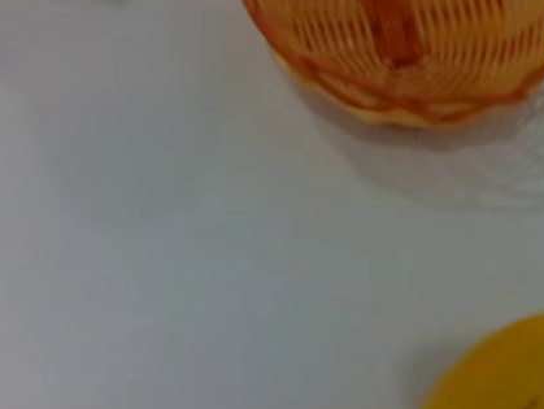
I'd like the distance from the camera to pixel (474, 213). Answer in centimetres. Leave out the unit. 26.9
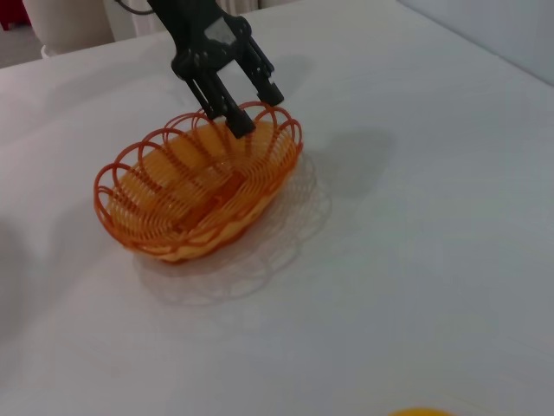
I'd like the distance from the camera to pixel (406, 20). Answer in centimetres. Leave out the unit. 66.5
